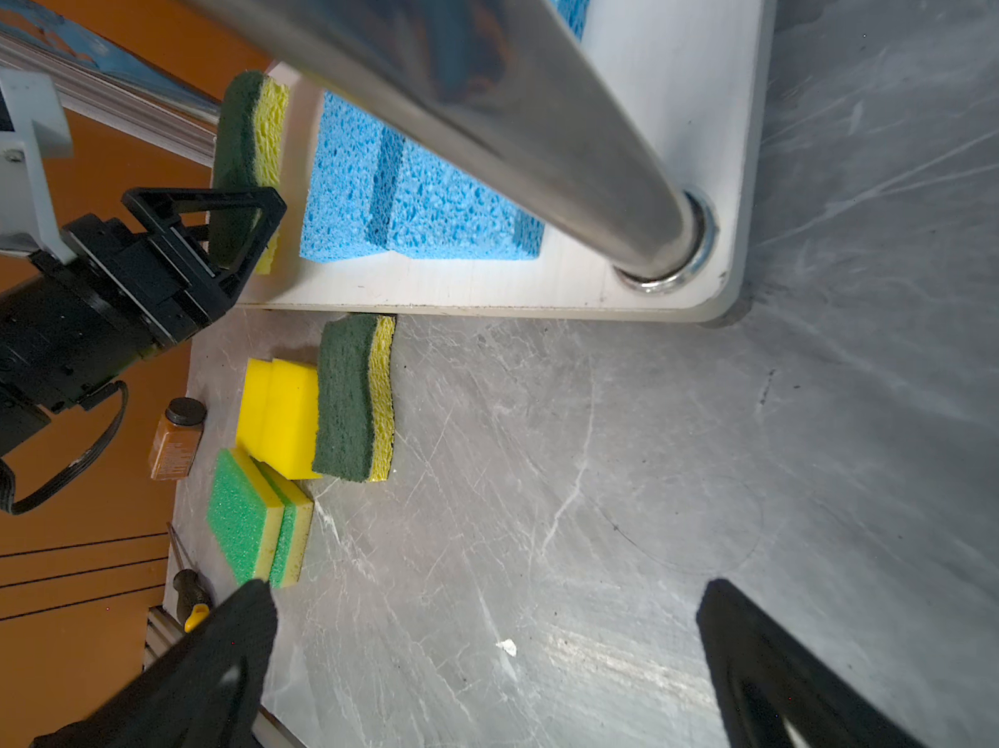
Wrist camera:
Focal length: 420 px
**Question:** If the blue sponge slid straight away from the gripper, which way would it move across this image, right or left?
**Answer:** left

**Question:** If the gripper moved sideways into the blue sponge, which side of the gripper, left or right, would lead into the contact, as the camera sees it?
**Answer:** left

